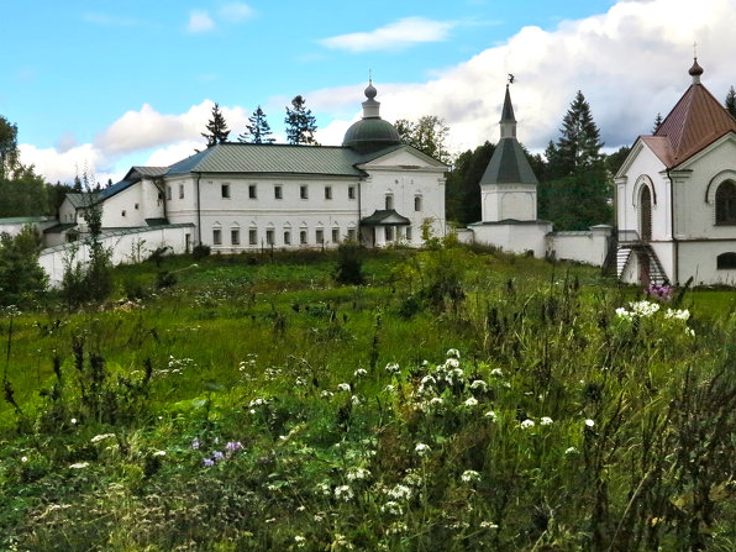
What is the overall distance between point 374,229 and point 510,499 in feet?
171

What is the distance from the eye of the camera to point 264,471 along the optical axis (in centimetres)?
441

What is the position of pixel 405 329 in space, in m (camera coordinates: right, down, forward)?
(0.43, 0.61, 11.02)

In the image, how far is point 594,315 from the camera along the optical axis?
8365mm

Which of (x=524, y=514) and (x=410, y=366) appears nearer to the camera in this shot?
(x=524, y=514)

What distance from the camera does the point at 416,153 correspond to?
5717cm

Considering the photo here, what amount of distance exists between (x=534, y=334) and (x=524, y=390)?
1.92 m

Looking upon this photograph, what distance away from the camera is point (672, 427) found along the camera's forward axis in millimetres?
4806

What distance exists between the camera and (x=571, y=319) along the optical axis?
833 cm

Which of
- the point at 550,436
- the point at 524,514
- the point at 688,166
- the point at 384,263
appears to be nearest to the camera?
the point at 524,514

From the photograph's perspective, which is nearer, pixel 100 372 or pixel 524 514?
pixel 524 514

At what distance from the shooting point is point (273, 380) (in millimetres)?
7551

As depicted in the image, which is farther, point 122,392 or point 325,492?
point 122,392

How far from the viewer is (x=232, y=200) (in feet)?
171

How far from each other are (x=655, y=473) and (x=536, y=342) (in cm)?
406

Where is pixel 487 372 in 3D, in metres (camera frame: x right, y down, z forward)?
(0.81, 0.66, 6.57)

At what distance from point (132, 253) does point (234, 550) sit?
38.3 meters

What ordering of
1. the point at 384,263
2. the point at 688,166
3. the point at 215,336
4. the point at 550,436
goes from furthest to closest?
the point at 384,263, the point at 688,166, the point at 215,336, the point at 550,436

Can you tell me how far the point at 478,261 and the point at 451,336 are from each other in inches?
367

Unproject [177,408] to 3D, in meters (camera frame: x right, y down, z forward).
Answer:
(-1.36, 0.94, 6.80)

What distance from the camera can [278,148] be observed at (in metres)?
55.7

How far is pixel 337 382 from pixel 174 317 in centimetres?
725

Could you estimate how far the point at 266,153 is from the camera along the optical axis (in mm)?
54541
